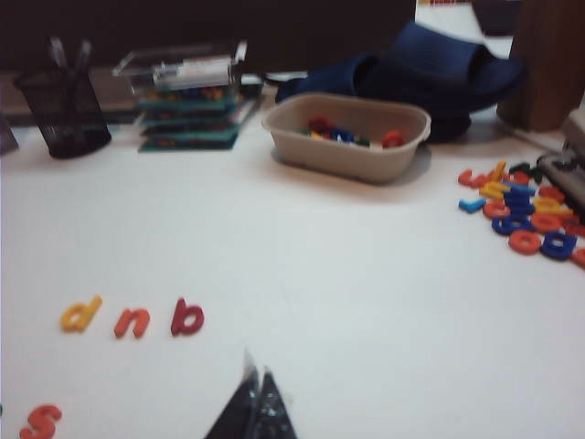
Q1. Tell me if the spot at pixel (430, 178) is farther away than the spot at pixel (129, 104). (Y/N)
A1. N.

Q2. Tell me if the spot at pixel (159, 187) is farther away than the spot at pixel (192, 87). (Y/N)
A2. N.

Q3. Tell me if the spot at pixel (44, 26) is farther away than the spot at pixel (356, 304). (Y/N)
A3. Y.

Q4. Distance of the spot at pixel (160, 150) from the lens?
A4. 55.9 cm.

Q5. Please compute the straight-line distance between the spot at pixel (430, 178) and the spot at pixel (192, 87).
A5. 34.3 cm.

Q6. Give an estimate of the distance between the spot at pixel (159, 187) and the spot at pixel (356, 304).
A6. 28.1 cm.

